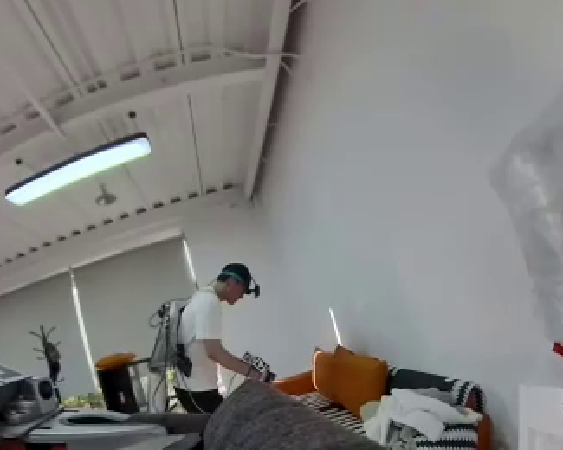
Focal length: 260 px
Query: Which is at less depth: point (x=174, y=213) or point (x=312, y=158)?
(1) point (x=312, y=158) (2) point (x=174, y=213)
Result: (1) point (x=312, y=158)
Query: What's the length of the vector from point (x=172, y=104) to point (x=265, y=104)?
(1) 38 centimeters (2) 129 centimeters (3) 70 centimeters
Result: (3) 70 centimeters
Query: What depth does the camera see point (x=172, y=104) at?
(1) 192 centimeters (2) 90 centimeters (3) 411 centimeters (4) 42 centimeters
Result: (1) 192 centimeters
Query: Please report the distance between the lens and point (x=312, y=175).
(1) 123 centimeters (2) 202 centimeters
Result: (2) 202 centimeters
Query: the depth at point (x=174, y=151)?
(1) 241 centimeters (2) 123 centimeters
Result: (1) 241 centimeters
Query: For the log: distance between point (x=174, y=213) and point (x=312, y=158)?
(1) 114 centimeters (2) 200 centimeters (3) 353 centimeters
Result: (2) 200 centimeters
Query: depth of point (x=265, y=104)
(1) 207 centimeters (2) 321 centimeters
Result: (1) 207 centimeters
